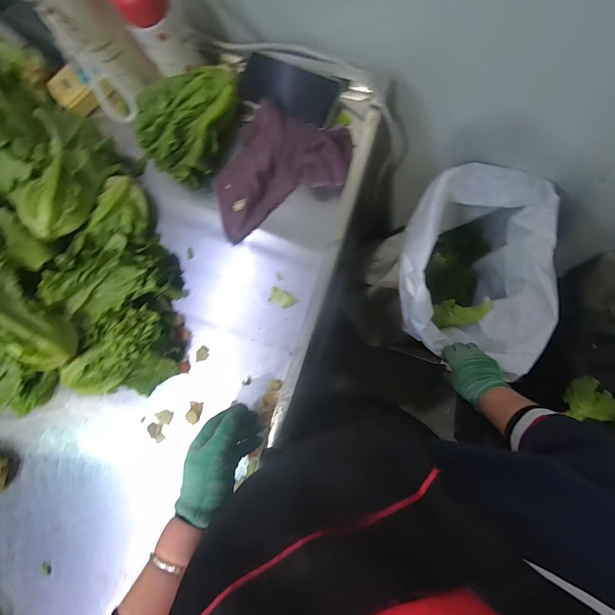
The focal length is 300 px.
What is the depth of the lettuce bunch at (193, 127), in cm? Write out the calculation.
Edges: (195, 68), (195, 189)
Real size ≈ 18.1 cm
Apparent size = 189 - 68 = 121 px
Depth = focal length * real size / apparent size = 300 * 18.1 / 121 = 44.9 cm
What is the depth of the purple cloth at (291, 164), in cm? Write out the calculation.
Edges: (228, 239), (348, 130)
Real size ≈ 24.2 cm
Apparent size = sqrt((348 - 228)^2 + (239 - 130)^2) = 162 px
Depth = focal length * real size / apparent size = 300 * 24.2 / 162 = 44.8 cm
